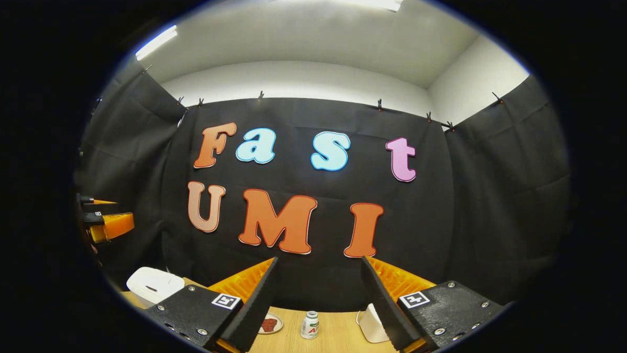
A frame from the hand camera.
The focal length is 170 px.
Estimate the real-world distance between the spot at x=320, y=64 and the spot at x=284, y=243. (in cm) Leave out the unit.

227.6

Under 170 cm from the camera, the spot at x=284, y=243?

yes

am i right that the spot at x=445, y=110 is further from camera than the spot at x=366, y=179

yes

